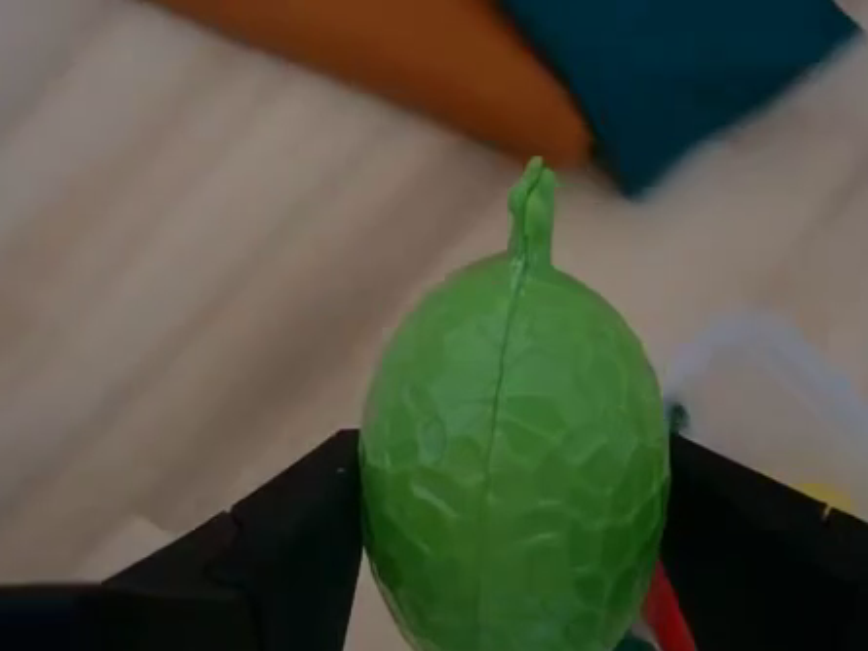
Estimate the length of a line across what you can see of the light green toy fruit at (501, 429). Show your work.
True span ≈ 4.4 cm
Opposite edges: (361, 429), (668, 429)
Span in the image = 668 - 361 = 307 px
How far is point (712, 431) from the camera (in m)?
0.278
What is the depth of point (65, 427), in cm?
22.7
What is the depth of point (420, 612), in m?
0.086
